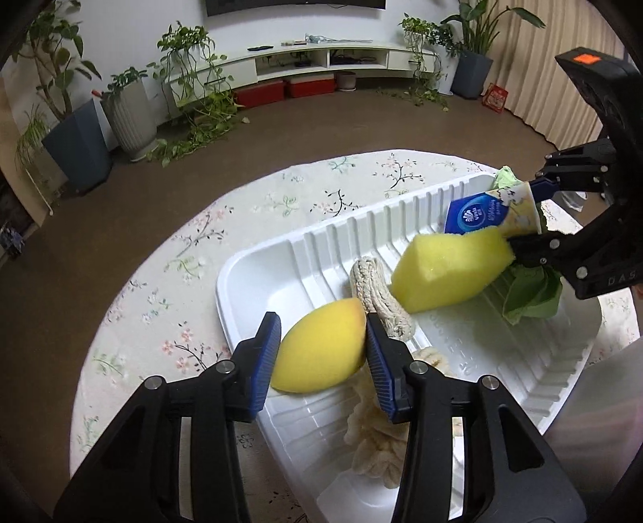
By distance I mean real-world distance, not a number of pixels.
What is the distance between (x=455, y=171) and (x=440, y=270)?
191 mm

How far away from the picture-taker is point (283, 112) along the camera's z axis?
1.353 meters

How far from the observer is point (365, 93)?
5.189ft

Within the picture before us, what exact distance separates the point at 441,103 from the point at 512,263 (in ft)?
6.956

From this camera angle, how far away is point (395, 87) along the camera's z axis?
1.715m

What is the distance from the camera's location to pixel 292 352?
10.6 cm

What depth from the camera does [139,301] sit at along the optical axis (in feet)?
0.509

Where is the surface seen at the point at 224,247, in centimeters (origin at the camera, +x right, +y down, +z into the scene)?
(-7.3, -0.7, 18.3)

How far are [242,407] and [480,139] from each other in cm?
183.7

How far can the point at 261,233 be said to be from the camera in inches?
7.51

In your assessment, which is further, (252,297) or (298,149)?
(298,149)

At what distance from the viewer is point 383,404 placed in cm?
7.0

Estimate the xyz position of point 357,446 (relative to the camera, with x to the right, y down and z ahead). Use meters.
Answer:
(0.018, 0.088, 0.089)

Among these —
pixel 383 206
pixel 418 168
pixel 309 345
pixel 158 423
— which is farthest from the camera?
pixel 418 168

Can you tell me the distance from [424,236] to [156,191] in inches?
48.28

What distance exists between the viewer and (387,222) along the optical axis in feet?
0.577

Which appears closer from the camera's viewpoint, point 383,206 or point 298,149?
point 383,206

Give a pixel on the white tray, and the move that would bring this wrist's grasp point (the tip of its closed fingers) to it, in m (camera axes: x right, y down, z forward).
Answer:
(257,274), offset (-0.038, -0.024, 0.020)
